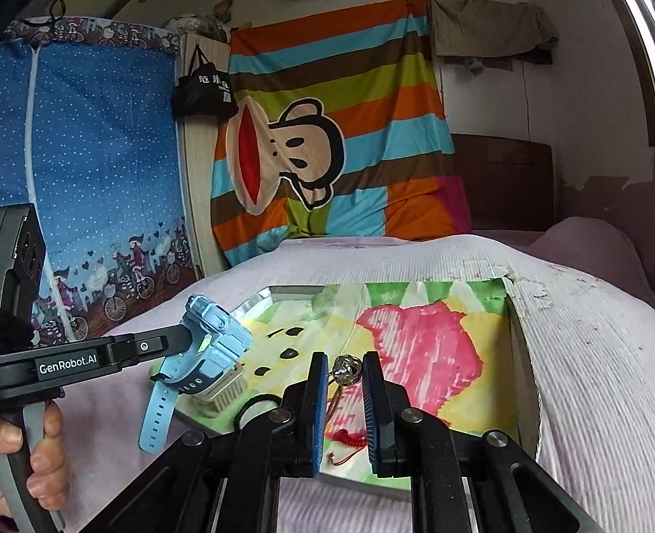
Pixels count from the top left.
Depth-wise, of the small metal bell charm @ (346, 370) and point (442, 223), the nearer is the small metal bell charm @ (346, 370).
The camera sees point (368, 389) at a depth of 9.2 centimeters.
The depth offset of point (481, 341) relative to point (310, 450) is 18.7 centimeters.
